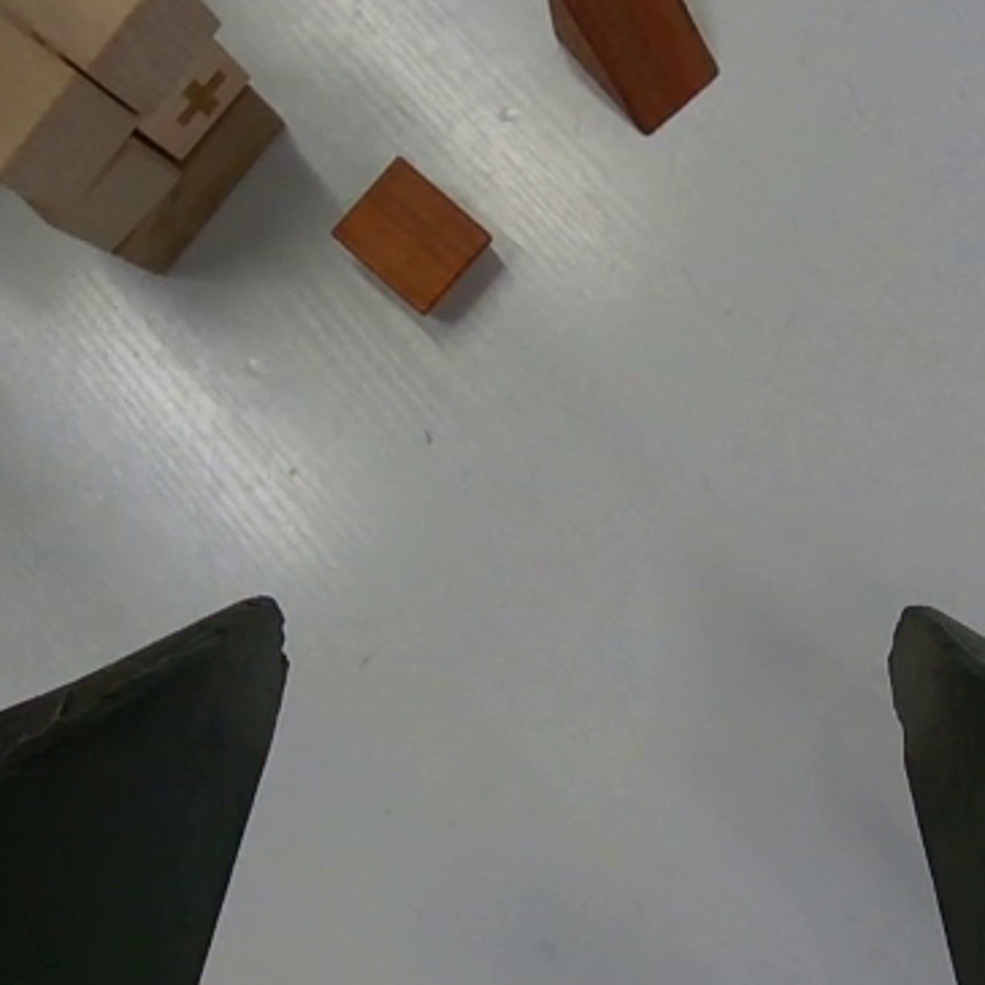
Question: If this photo were mirrored by mistake, on which side of the small reddish-brown cube seen at [412, 236] would the reddish-brown block seen at [621, 20] appear, right or left?
Answer: left

Question: If something is placed just right of the small reddish-brown cube seen at [412, 236] in the picture, is it on the side of the small reddish-brown cube seen at [412, 236] that faces the reddish-brown block seen at [621, 20]?
Answer: yes

